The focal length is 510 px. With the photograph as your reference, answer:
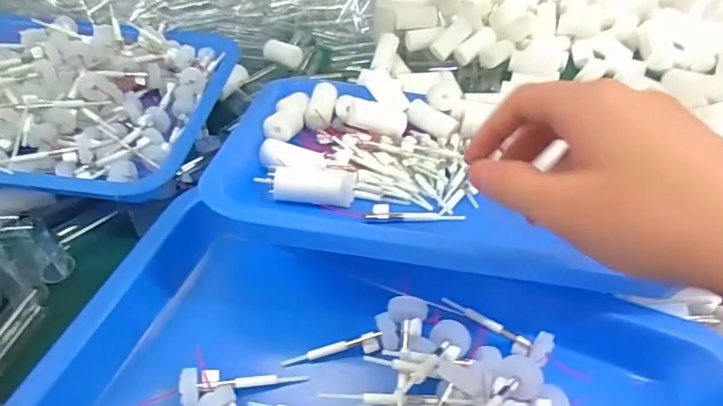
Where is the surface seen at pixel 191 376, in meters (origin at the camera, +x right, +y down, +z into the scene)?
(-0.089, 0.090, 0.257)

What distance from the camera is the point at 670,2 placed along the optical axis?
1.965 ft

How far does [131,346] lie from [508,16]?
0.46m

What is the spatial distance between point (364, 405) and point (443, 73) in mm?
345

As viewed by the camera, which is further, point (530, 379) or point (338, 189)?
point (338, 189)

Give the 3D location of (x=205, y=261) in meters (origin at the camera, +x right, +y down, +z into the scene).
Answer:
(-0.097, 0.036, 0.311)

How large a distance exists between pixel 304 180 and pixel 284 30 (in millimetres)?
320

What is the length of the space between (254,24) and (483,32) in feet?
0.80

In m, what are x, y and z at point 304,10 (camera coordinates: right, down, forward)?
(-0.064, -0.213, 0.576)

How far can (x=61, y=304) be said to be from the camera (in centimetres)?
31.7

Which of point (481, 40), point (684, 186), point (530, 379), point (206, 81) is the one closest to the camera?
point (684, 186)

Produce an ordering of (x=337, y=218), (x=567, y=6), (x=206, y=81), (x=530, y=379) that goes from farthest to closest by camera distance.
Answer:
(x=567, y=6) > (x=206, y=81) > (x=337, y=218) > (x=530, y=379)

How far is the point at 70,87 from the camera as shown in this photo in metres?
0.39

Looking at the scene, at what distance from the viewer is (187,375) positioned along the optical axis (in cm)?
25.6

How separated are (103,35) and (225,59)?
0.325 ft

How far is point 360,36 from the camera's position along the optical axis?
56.5 centimetres

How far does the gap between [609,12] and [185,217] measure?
52.1cm

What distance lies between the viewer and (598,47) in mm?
564

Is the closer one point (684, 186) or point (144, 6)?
point (684, 186)

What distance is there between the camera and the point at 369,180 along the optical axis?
0.33 metres

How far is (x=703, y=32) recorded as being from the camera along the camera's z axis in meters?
0.54

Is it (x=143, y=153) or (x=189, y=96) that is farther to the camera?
(x=189, y=96)

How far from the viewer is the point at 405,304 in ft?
0.91
